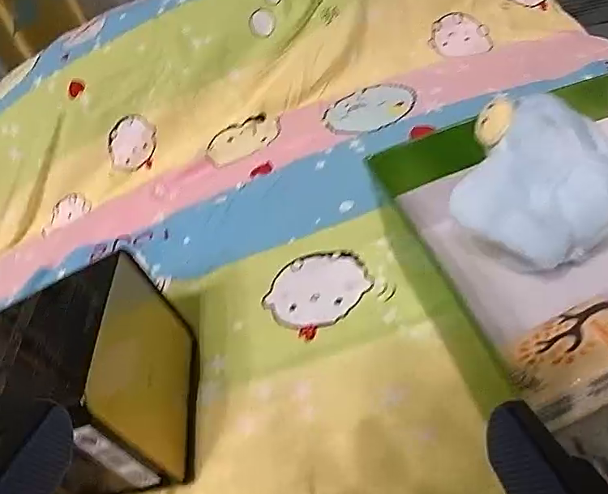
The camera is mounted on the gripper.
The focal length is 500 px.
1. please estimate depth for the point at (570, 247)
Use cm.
Roughly 24.0 cm.
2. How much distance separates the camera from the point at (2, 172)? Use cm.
Close to 60.2 cm.
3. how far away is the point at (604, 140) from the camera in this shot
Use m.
Maybe 0.254 m.
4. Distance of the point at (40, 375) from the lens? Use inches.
Somewhere near 8.6 in.
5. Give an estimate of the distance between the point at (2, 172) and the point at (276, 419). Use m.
Around 0.564 m.
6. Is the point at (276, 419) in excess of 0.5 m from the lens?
Nope
